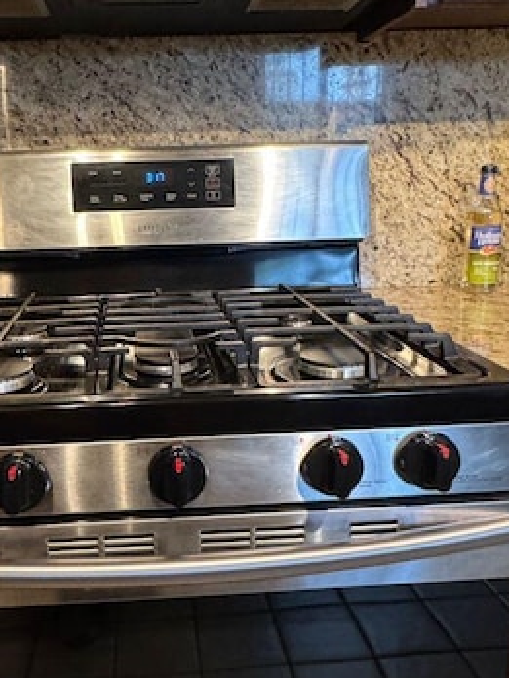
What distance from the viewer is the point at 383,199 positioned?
1.47 meters

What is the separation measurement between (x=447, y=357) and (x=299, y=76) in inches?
29.5

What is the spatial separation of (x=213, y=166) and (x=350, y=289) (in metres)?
0.37

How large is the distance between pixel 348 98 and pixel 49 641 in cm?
117

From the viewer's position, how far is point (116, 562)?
78 centimetres

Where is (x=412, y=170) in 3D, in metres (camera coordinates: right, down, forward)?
(0.32, -0.36, 1.47)

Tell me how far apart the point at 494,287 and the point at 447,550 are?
76 centimetres

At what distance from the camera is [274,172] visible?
1340 millimetres

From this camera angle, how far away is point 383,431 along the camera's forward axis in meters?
0.83

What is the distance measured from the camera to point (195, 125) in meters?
1.39

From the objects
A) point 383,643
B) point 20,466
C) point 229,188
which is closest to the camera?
point 20,466

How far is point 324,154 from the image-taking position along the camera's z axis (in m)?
1.36

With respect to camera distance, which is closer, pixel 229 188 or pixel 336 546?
pixel 336 546

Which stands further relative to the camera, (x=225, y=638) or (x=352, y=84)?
(x=352, y=84)

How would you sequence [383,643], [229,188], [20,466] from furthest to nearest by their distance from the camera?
[229,188], [383,643], [20,466]

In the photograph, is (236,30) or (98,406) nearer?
(98,406)

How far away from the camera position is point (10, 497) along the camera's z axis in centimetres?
74

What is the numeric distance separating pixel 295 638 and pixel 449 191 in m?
1.01

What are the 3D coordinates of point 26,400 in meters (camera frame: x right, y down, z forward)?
(-0.28, 0.07, 0.77)

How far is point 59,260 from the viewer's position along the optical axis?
130cm

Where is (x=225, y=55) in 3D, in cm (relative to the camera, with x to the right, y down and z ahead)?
(-7, -58, 137)

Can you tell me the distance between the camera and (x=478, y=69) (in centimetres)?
146

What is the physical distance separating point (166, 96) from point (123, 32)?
0.15m
